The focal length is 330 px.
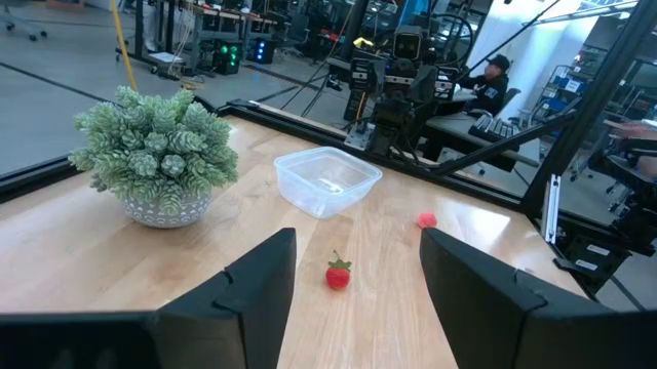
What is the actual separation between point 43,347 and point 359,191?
1.612 feet

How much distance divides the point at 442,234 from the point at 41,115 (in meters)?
2.954

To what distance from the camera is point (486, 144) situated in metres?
0.991

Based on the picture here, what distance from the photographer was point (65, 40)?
12.173 feet

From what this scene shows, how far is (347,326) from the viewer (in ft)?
1.054

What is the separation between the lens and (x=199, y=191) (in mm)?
326

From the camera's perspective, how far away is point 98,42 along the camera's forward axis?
4006 millimetres

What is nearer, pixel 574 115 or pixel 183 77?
pixel 574 115

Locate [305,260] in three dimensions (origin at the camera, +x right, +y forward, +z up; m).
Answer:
(-0.030, 0.391, -0.086)

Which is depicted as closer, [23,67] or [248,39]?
[23,67]

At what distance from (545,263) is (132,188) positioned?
2.002ft

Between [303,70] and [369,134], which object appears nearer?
[369,134]

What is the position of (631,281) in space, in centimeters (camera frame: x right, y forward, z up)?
(200.7, 219.4, -62.5)

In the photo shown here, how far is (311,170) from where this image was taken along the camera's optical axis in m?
0.590

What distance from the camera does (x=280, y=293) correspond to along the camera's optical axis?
8.5cm

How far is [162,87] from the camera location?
130.50 inches

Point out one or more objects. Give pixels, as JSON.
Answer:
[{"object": "person", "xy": [493, 82]}]

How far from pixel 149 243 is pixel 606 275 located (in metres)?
0.911
